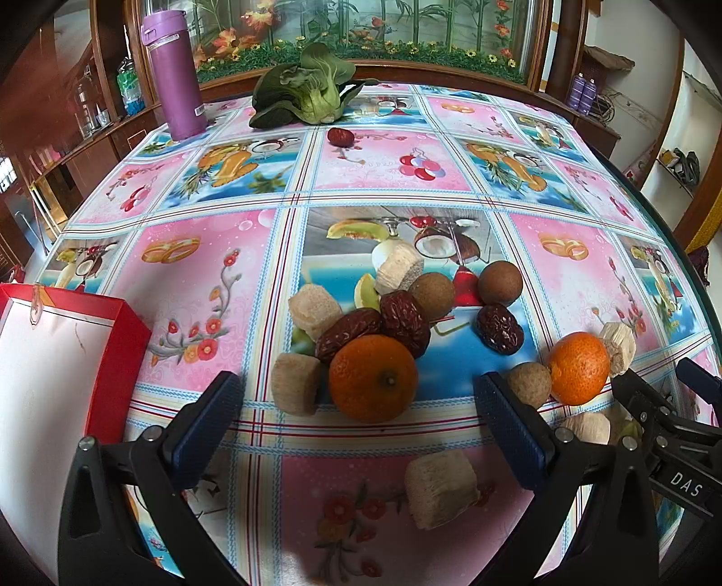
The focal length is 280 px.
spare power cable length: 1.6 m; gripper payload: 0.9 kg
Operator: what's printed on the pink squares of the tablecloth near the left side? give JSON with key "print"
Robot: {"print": "red flowers on a stem and gold rings"}
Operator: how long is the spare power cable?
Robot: The spare power cable is 1.6 m long.
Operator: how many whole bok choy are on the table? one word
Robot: One
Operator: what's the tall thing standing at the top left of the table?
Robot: a purple bottle or tumbler
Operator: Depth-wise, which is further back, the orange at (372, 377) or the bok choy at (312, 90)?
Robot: The bok choy.
